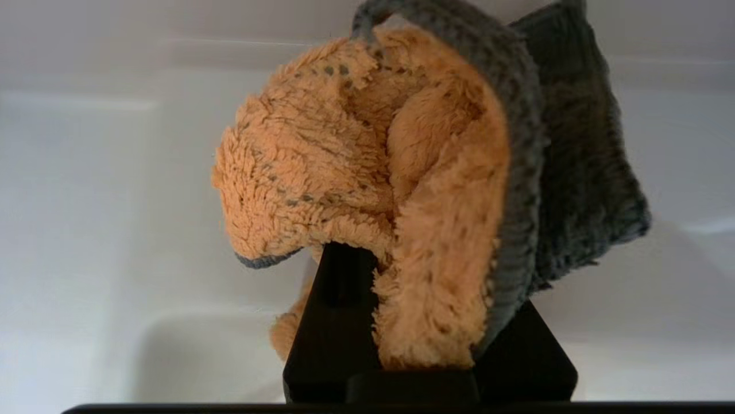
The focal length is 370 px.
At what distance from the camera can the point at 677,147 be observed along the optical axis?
174mm

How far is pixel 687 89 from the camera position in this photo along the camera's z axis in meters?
0.174

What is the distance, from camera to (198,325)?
18.1 cm

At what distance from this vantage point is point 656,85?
0.176 metres

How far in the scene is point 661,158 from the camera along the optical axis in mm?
175

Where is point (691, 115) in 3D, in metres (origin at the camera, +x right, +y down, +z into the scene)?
(0.152, -0.046, 0.174)

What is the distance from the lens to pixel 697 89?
6.85 inches

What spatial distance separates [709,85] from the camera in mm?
175

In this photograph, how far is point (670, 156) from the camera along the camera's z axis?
0.572 feet

